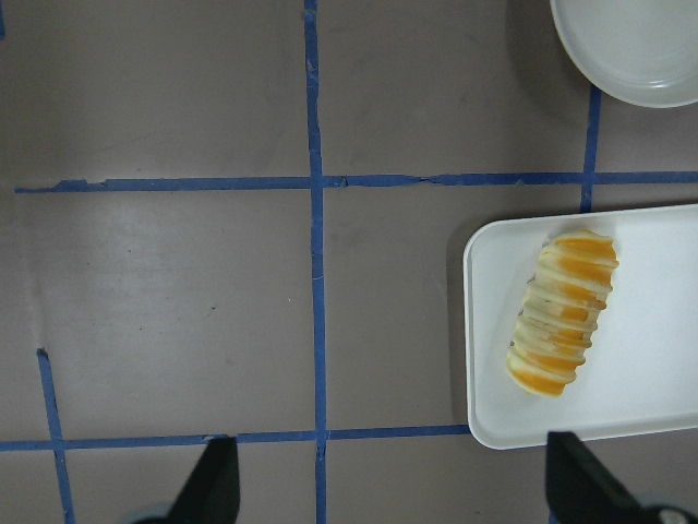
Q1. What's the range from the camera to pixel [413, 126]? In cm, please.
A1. Approximately 42.3cm

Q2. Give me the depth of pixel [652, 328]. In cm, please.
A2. Approximately 47.5cm

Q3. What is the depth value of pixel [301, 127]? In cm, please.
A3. Approximately 41.8cm

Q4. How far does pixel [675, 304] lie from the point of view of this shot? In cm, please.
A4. Approximately 47.0cm

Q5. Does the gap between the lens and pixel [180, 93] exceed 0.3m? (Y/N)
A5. Y

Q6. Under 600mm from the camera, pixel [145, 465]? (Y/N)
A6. Y

